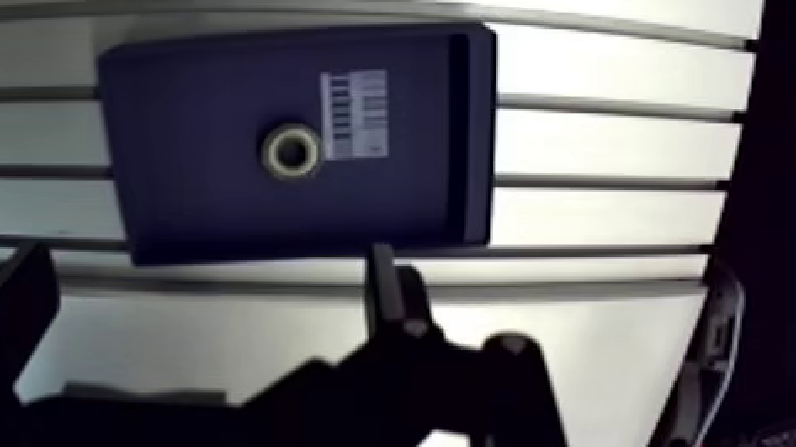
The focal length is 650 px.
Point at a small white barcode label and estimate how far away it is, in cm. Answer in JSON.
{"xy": [354, 89], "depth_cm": 35.3}
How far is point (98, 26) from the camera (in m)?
0.34
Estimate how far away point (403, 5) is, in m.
0.34
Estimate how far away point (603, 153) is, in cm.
37.7
